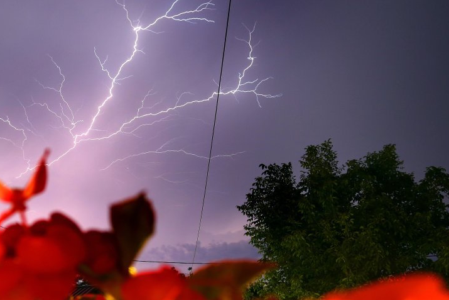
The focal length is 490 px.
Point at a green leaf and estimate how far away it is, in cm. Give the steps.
Position in the image: (132, 227)
Endpoints: (125, 272), (138, 195)
Apparent span = sqrt((138 - 125)^2 + (272 - 195)^2) = 78 px
Real span: about 2.7 cm
Distance = focal length * real span / apparent span = 490 * 2.7 / 78 = 17.0 cm
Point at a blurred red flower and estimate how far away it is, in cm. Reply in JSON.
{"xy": [21, 194], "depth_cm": 19.8}
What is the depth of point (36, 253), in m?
0.17
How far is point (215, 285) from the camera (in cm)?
16.2
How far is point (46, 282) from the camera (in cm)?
17.1
